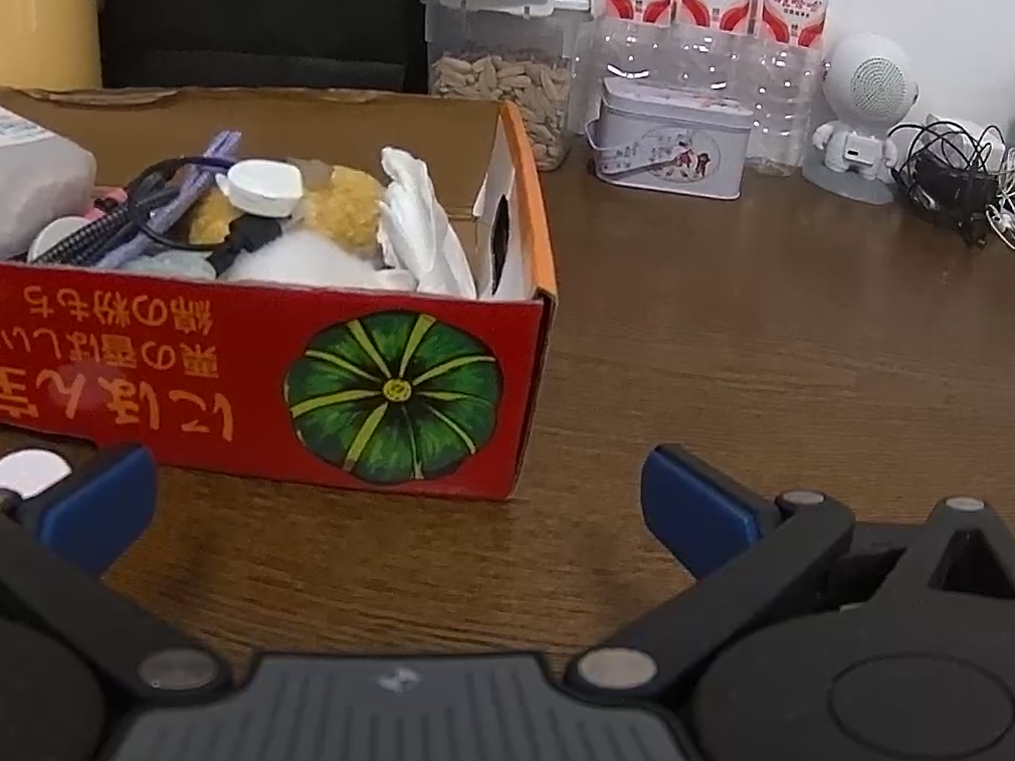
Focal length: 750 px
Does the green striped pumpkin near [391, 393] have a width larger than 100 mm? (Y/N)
N

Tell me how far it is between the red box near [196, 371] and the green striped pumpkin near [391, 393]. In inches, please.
2.2

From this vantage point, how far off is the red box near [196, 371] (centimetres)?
20.4

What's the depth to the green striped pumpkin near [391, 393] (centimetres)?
20.1

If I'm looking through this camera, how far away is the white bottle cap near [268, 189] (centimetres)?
25.8

